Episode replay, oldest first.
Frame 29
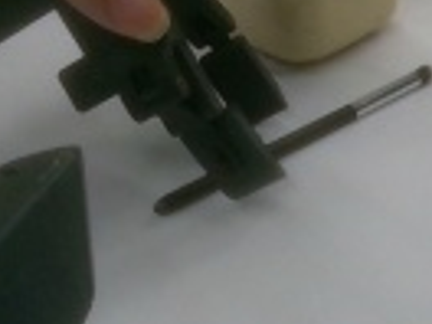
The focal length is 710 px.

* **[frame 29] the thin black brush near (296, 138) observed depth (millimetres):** 317
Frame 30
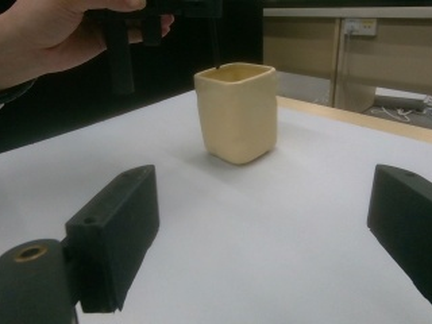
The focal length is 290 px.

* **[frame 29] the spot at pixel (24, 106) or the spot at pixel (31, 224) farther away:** spot at pixel (24, 106)
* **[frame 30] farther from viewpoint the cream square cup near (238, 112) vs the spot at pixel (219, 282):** cream square cup near (238, 112)
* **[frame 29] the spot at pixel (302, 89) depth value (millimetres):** 353
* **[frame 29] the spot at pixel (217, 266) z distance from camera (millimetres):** 265
